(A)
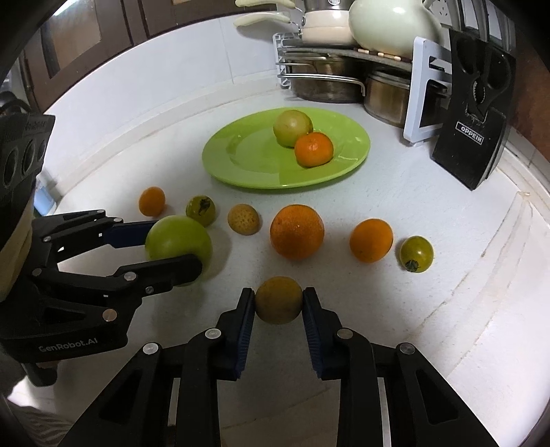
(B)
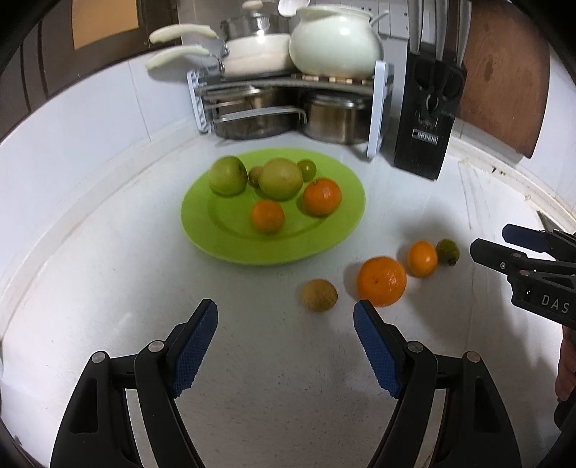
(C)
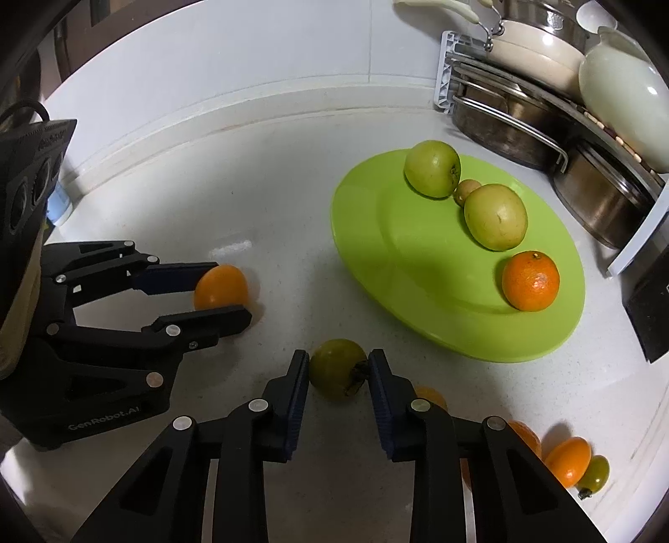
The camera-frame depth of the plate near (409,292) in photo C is 142 mm.
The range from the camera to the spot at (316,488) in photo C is 98 mm.
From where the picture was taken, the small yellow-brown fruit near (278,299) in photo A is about 104 mm away.
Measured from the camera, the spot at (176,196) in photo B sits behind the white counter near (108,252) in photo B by 67 mm.
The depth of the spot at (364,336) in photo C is 144 mm.
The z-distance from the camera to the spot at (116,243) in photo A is 124 mm.
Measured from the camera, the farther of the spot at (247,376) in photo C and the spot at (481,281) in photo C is the spot at (481,281) in photo C.
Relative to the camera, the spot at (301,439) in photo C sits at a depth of 113 mm.
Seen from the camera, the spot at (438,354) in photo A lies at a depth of 101 mm.
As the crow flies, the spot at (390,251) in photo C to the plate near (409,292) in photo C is 36 mm.
